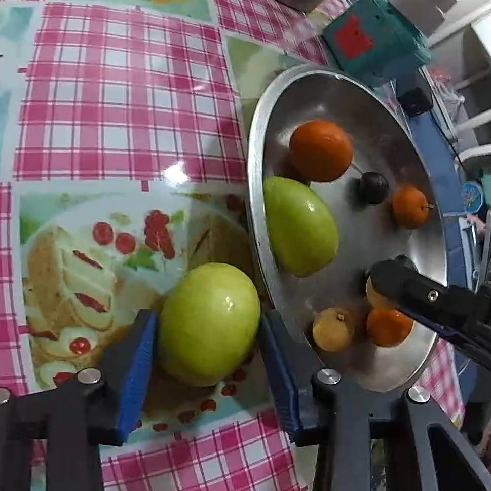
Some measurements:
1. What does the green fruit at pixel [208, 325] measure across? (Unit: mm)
Around 38 mm across.
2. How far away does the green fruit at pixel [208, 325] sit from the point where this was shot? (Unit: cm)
It's about 10.6 cm away.
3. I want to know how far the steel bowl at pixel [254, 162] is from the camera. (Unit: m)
The steel bowl at pixel [254, 162] sits about 0.134 m away.
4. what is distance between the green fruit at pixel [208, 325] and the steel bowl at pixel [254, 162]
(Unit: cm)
I get 7.2 cm.
